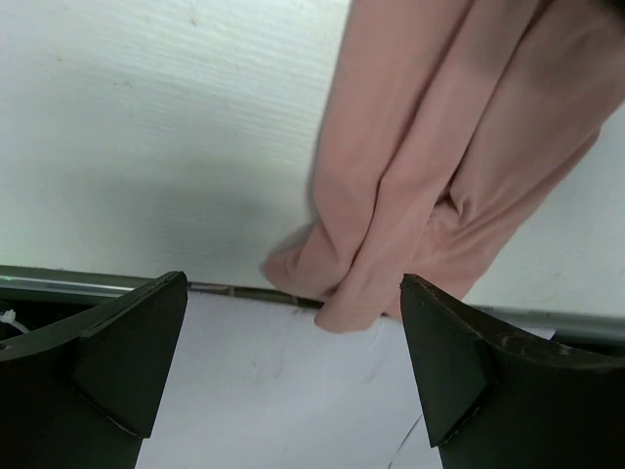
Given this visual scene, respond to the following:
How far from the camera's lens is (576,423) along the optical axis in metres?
0.06

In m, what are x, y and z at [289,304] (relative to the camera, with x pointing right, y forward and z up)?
(-0.013, 0.313, -0.054)

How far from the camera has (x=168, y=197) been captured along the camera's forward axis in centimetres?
25.3

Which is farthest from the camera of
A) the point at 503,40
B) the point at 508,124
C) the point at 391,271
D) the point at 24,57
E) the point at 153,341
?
the point at 391,271

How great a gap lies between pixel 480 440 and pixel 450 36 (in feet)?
0.76

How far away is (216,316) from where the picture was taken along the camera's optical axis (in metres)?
0.30

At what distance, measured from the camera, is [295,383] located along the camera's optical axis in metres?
0.37

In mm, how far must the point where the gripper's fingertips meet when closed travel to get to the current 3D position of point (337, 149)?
134

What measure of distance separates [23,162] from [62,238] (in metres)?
0.05

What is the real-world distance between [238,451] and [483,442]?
0.40m

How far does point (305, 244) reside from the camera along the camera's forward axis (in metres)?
0.28

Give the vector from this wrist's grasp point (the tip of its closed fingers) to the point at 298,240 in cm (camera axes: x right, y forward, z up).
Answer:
(0.0, 14.0, 1.5)

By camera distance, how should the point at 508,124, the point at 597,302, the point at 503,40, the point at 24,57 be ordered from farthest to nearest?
the point at 597,302 → the point at 508,124 → the point at 503,40 → the point at 24,57

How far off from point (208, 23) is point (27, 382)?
0.654 ft

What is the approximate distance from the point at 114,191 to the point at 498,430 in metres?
0.24

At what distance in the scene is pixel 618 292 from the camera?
39.7 centimetres

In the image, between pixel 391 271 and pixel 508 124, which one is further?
pixel 391 271

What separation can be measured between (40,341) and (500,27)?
0.27 m

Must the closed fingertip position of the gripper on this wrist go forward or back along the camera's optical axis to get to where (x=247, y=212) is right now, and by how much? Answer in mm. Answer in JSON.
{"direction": "forward", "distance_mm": 120}

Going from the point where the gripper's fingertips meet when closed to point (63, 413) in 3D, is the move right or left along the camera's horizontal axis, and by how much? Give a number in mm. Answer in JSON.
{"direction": "left", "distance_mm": 43}

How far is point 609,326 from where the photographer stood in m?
0.42

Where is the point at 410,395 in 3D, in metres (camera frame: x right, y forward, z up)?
(0.114, 0.412, -0.170)

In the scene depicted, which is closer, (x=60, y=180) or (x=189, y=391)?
(x=60, y=180)

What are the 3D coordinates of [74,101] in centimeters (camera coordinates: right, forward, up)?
(-13.0, 21.4, 7.7)

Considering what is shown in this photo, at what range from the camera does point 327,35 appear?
0.724 feet

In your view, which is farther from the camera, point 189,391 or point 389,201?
point 189,391

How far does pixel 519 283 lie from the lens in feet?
1.18
